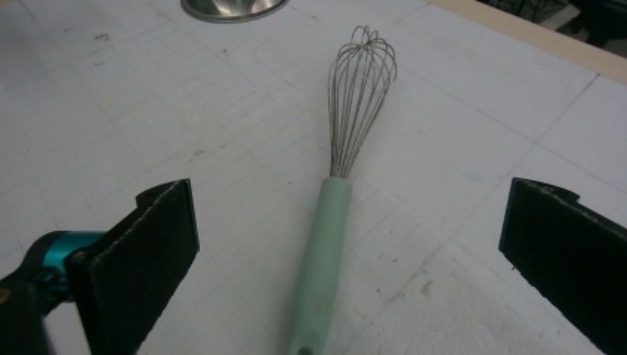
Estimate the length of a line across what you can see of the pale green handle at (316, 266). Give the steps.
Real size ≈ 2.0 cm
Opposite edges: (303, 264), (338, 270)
Size in the image = sqrt((338 - 303)^2 + (270 - 264)^2) = 36 px
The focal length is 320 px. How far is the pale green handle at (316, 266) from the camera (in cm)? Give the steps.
Depth = focal length * real size / size in the image = 320 * 2.0 / 36 = 17.8 cm
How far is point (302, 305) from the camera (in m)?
0.172
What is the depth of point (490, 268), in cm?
20.2
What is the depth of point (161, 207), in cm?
7.4
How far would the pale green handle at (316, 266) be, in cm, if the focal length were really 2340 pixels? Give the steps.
Depth = focal length * real size / size in the image = 2340 * 2.0 / 36 = 130.0 cm
